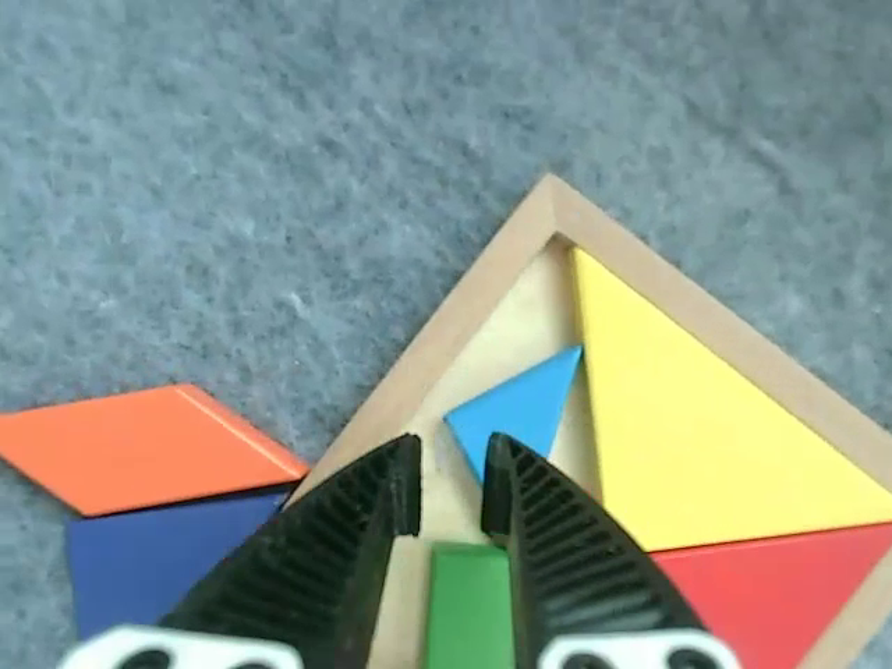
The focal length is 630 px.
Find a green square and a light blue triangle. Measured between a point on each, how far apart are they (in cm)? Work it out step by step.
Green square: pixel (467, 601), depth ~ 13.7 cm
Light blue triangle: pixel (523, 404), depth ~ 13.9 cm
Offset in the image plane ~ 4.4 cm
Depth offset = 13.9 - 13.7 = 0.2 cm
Total distance = sqrt(offset in the image plane**2 + depth offset**2) = sqrt(4.4**2 + 0.2**2) = 4.4 cm
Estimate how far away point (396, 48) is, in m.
0.147
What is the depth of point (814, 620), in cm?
13.8
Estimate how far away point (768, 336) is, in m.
0.147
